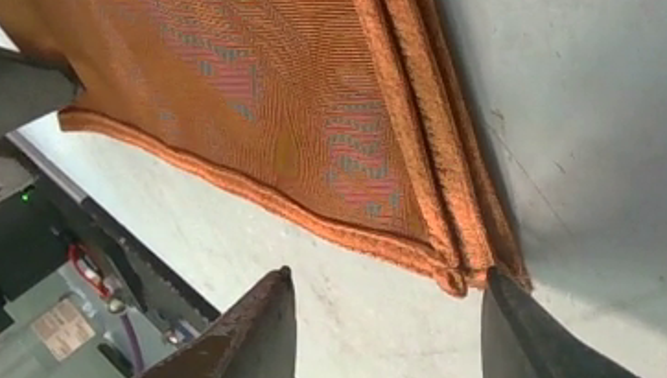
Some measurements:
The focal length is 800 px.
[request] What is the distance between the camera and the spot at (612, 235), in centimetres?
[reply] 12.2 cm
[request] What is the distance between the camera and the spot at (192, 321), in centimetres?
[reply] 47.1 cm
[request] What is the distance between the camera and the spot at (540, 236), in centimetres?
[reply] 13.8 cm
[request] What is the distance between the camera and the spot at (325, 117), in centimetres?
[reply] 16.7 cm
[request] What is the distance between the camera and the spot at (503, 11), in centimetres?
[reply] 11.0 cm
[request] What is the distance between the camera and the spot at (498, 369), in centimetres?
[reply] 11.7 cm
